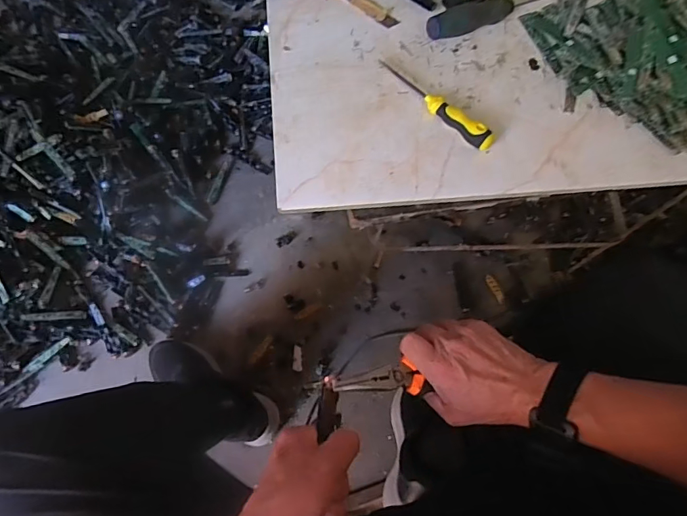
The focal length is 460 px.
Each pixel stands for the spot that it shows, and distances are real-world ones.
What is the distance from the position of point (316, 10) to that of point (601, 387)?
486 mm

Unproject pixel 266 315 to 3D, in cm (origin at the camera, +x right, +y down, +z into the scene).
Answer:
(-14.7, 10.9, 85.9)

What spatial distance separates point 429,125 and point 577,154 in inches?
6.09

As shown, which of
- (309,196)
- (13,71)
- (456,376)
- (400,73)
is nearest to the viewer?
(456,376)

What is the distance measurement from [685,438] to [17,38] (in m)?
1.329

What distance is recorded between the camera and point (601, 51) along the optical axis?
517 millimetres

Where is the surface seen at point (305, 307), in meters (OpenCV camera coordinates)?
(-0.074, 0.094, 0.855)

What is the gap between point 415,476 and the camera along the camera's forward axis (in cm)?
64.4

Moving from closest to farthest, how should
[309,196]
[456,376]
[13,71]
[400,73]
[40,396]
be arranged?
1. [456,376]
2. [309,196]
3. [400,73]
4. [40,396]
5. [13,71]

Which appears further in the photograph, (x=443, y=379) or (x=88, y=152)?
(x=88, y=152)

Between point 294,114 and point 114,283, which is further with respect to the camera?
point 114,283

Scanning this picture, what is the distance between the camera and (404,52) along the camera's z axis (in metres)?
0.530

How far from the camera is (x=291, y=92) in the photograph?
0.505 meters

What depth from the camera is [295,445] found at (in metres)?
0.338

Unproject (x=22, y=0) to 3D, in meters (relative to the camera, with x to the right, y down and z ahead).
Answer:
(-0.746, -0.596, 1.020)

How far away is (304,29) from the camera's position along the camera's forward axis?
0.532 m

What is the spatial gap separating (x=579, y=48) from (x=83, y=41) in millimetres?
977

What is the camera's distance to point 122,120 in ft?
2.807

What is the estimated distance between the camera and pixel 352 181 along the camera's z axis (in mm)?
473

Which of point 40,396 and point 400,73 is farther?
point 40,396

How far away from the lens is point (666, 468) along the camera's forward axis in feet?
1.080

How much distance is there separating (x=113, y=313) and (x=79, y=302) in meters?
0.076

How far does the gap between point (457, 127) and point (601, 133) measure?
154 mm
